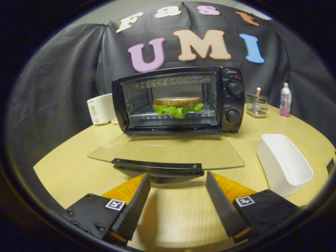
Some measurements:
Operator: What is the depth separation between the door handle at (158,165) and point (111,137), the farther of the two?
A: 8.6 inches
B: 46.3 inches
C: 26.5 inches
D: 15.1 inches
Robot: A
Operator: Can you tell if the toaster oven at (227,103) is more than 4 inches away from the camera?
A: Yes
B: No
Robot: A
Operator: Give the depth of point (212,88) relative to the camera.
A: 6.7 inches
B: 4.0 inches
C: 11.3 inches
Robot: C
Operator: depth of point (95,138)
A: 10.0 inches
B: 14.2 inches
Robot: B
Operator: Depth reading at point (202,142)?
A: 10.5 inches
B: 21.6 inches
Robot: A
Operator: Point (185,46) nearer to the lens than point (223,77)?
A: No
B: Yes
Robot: A
